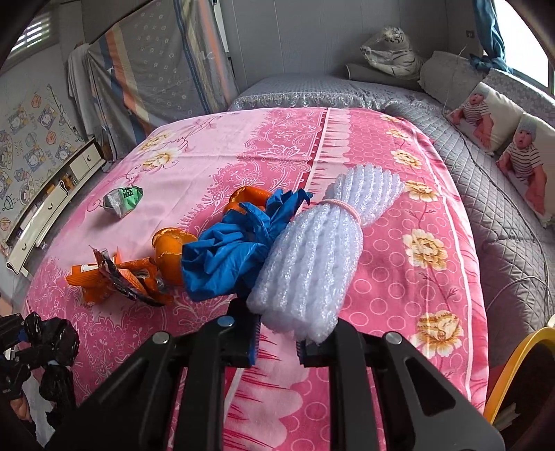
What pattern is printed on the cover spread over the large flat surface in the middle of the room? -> It has a floral pattern with yellowish flowers, along with circles and stripes.
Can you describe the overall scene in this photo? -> The photo shows a room with a large flat surface draped in a pink cover, surrounded by a grey quilted sofa with cushions. Black gripper fingers reach in from the bottom, near a bundle of bubble wrap and crumpled blue material. Several orange items and a small green and silver crumpled piece also lie on the cover.
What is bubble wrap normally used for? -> Protecting fragile items during packing
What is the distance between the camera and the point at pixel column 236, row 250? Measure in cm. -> 10 centimetres
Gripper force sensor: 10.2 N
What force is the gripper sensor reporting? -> 10.2 N
